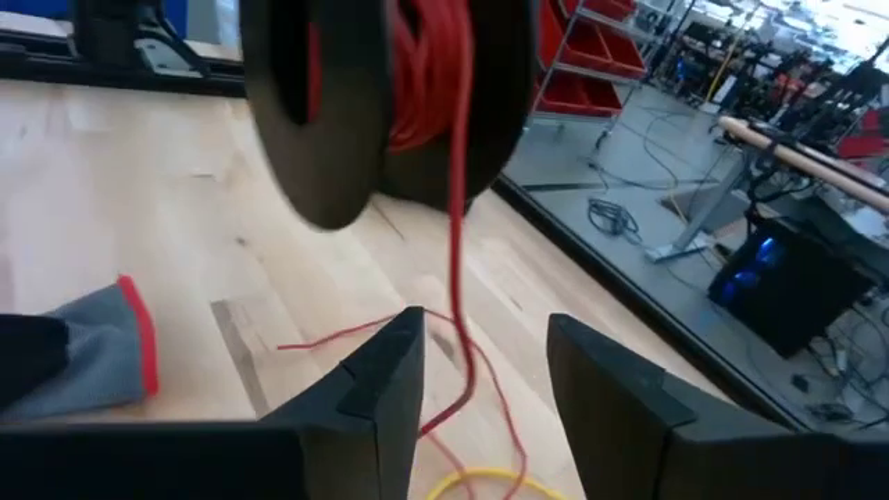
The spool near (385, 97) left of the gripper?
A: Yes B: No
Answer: A
